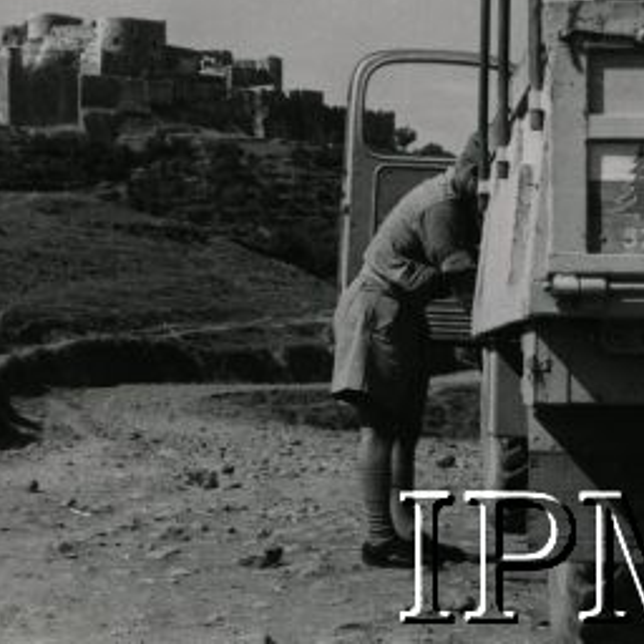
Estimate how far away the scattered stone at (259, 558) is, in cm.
759.0
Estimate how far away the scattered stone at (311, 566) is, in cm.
756.6
